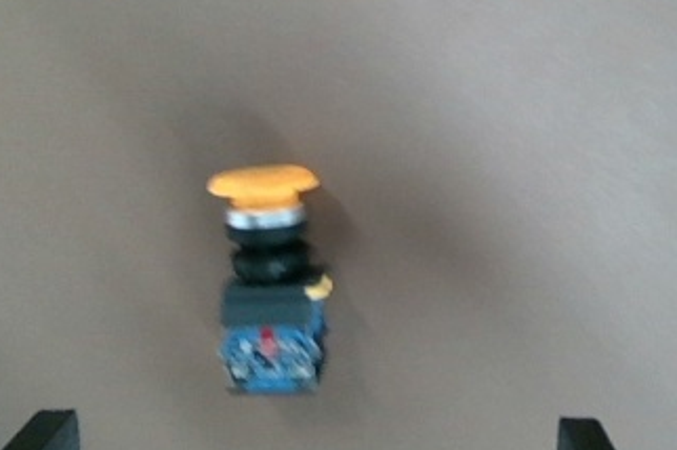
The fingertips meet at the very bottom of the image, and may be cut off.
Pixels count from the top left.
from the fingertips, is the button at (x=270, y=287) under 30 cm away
yes
